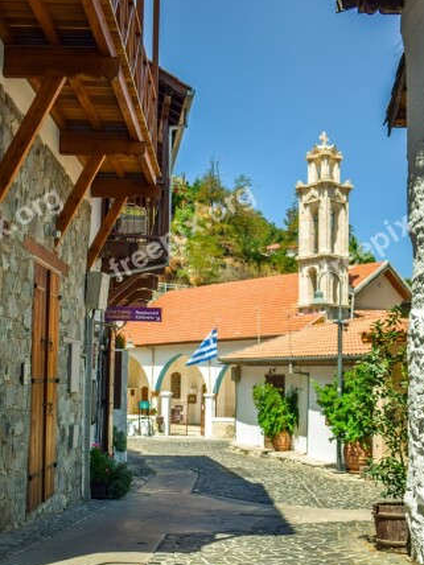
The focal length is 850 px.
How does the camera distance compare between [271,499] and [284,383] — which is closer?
[271,499]

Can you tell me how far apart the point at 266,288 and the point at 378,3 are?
2959 centimetres

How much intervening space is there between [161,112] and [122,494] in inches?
253

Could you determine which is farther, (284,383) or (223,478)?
(284,383)

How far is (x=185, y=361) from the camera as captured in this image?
3900 centimetres

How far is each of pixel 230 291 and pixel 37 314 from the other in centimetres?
3093

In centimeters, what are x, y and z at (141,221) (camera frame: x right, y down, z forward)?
(-127, -111, 1535)

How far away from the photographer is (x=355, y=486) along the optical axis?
54.3 feet

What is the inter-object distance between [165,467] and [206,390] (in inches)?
706

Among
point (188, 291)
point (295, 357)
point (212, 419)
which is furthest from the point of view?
point (188, 291)

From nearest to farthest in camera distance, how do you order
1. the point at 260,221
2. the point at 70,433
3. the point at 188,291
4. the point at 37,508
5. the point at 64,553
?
the point at 64,553
the point at 37,508
the point at 70,433
the point at 188,291
the point at 260,221

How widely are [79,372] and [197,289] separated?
1199 inches

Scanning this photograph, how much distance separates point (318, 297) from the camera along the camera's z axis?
21.9 meters

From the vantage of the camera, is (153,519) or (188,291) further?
(188,291)

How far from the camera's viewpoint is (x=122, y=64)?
7200 mm

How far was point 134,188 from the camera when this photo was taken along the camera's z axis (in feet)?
37.3

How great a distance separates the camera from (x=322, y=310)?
109 feet

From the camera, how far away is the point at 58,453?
32.9 ft

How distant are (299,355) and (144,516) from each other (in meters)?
13.7

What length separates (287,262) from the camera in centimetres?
5440

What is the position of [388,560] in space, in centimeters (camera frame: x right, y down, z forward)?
(150, 236, 717)

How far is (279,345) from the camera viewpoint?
26.2m

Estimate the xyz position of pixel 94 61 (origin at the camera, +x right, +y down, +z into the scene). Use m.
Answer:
(-0.96, -1.81, 6.92)
